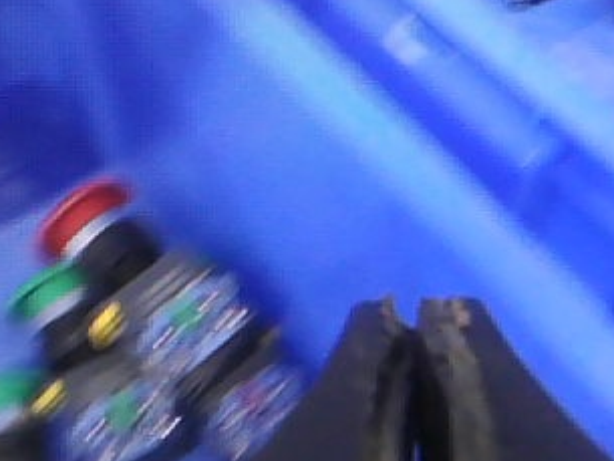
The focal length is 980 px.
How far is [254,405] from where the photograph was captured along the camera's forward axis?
34.9 cm

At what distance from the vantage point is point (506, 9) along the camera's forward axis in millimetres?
518

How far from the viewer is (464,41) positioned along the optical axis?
0.910 ft

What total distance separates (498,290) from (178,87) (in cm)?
14.1

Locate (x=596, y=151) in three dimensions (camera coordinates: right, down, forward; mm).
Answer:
(78, -21, 259)

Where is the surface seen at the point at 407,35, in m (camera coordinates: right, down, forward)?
(0.030, -0.059, 0.296)

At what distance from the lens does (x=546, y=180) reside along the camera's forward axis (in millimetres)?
290

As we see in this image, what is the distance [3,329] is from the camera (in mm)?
391

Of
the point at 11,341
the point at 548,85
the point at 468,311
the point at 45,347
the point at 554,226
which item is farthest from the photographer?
the point at 11,341

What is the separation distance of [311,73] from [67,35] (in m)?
0.156

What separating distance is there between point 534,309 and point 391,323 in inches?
4.88

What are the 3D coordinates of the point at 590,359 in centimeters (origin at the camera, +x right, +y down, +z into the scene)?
(6.5, 3.0, 22.6)

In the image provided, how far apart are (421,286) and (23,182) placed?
8.61 inches

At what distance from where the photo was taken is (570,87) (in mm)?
267

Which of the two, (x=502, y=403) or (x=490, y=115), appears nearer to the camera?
(x=502, y=403)

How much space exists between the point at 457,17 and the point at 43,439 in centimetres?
19.4

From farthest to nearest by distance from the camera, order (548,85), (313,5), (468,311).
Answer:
(313,5) → (548,85) → (468,311)

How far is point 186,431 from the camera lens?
0.353 m

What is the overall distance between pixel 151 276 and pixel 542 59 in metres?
0.148

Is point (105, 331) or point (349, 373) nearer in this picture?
point (349, 373)

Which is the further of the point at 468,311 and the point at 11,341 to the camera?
the point at 11,341

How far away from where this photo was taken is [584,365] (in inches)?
8.90

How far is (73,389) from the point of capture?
348 mm
